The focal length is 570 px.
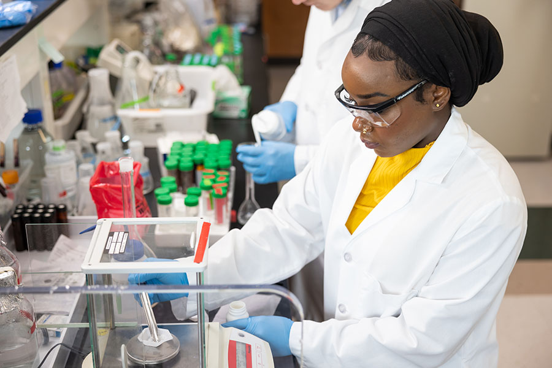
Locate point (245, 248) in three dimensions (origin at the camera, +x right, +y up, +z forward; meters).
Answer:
(-0.09, -0.18, 1.59)

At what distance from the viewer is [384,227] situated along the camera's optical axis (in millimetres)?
1363

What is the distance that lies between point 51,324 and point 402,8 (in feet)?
3.23

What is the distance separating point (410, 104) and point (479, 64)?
0.16 metres

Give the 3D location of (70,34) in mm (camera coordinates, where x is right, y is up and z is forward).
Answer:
(-942, 689, 2600)

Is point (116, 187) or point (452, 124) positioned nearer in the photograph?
point (452, 124)

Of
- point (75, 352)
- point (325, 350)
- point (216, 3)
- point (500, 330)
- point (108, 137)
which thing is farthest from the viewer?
point (216, 3)

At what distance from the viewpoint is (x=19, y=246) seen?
1557 mm

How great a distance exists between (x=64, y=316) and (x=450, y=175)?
91 cm

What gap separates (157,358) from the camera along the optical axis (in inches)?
42.2

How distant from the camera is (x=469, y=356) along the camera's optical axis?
1.34 m

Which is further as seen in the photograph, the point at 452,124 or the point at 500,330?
the point at 500,330

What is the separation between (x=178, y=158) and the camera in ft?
6.81

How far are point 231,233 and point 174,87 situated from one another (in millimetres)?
1249

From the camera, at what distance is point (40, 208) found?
5.72ft

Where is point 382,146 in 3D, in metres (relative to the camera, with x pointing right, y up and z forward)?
(0.24, 0.08, 1.26)

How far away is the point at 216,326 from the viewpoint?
1203 millimetres

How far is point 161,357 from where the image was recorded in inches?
42.3

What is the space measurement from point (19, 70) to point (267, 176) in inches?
36.7

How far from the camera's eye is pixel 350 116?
68.1 inches

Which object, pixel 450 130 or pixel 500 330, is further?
pixel 500 330

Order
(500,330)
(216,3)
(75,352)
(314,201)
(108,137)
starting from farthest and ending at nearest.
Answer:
1. (216,3)
2. (500,330)
3. (108,137)
4. (314,201)
5. (75,352)

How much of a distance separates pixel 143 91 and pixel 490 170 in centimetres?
190
